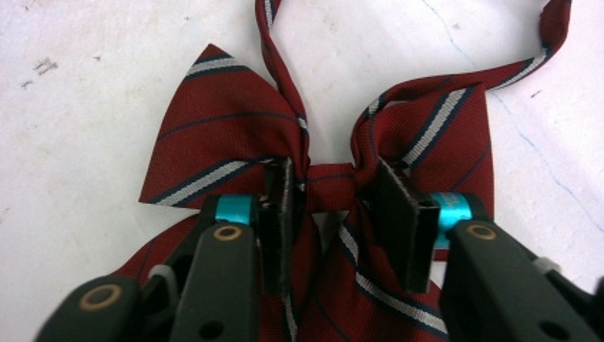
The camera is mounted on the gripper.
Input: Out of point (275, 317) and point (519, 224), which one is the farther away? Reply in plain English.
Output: I'd go with point (519, 224).
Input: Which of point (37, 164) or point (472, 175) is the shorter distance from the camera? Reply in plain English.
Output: That would be point (472, 175).
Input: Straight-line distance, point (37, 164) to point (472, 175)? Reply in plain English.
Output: Roughly 15.2 centimeters.
